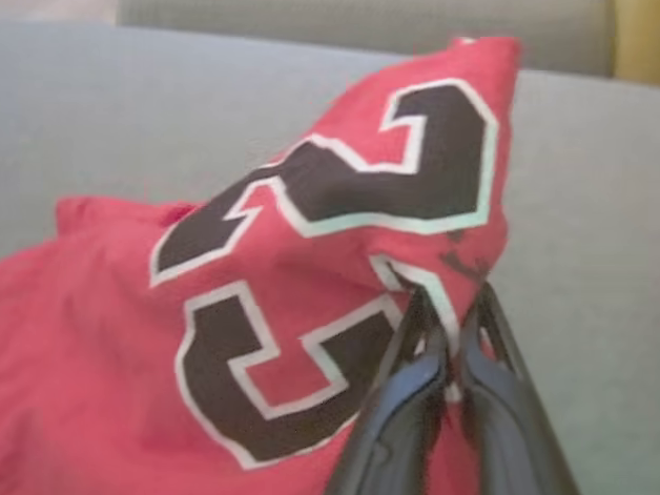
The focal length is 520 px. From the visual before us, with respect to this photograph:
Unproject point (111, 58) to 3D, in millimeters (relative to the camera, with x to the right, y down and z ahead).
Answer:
(-147, -131, 397)

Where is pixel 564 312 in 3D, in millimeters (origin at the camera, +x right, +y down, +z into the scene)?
(94, 27, 196)

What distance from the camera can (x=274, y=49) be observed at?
0.39 metres

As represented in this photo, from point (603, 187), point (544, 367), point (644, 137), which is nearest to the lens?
point (544, 367)

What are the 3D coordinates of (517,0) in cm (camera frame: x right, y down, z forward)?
(18.7, -25.1, 49.8)

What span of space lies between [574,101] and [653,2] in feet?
0.75

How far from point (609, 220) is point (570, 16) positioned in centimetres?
36.3

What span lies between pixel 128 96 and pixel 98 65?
6.0 centimetres

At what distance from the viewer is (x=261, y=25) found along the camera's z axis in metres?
0.57

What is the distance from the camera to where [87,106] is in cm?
34.7

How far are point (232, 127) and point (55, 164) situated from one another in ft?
0.30

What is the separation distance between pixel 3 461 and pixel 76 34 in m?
0.36

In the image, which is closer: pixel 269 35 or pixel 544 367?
pixel 544 367

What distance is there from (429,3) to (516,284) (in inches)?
15.83

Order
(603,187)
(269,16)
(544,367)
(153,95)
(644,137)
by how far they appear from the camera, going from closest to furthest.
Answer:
(544,367), (603,187), (644,137), (153,95), (269,16)

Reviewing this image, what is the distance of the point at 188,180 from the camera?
28.2 cm

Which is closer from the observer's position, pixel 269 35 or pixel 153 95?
pixel 153 95

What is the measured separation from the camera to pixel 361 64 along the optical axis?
1.199ft

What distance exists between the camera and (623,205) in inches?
9.14

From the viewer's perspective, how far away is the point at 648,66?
0.45m

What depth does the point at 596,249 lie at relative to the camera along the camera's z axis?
21.5 centimetres

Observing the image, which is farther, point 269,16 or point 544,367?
point 269,16

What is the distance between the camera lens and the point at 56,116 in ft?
1.13
